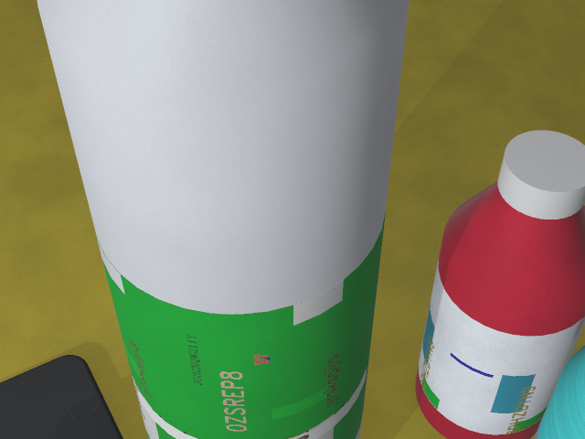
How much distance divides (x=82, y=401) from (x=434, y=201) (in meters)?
0.216

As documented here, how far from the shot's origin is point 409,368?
0.400 meters

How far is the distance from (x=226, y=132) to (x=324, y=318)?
0.081 metres

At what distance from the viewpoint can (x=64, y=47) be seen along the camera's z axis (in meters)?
0.184

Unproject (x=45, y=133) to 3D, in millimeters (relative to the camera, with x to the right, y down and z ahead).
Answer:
(-148, -52, 512)

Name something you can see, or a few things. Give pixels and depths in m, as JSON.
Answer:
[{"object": "bottle", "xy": [507, 294], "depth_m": 0.297}]

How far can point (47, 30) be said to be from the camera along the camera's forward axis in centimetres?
18.9

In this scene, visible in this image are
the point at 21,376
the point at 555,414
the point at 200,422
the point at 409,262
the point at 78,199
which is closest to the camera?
the point at 555,414

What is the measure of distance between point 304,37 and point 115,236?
8.3 cm

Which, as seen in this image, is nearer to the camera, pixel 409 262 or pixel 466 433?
pixel 466 433

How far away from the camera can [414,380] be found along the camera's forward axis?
39.5 cm

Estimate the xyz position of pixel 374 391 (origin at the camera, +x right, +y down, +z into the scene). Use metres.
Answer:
(0.037, 0.079, 0.391)

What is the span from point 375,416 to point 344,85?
0.231 meters

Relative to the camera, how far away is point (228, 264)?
0.703ft

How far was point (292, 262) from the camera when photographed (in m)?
0.218

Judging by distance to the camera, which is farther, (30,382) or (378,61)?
(30,382)

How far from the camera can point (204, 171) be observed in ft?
0.626

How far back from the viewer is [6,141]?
0.508m
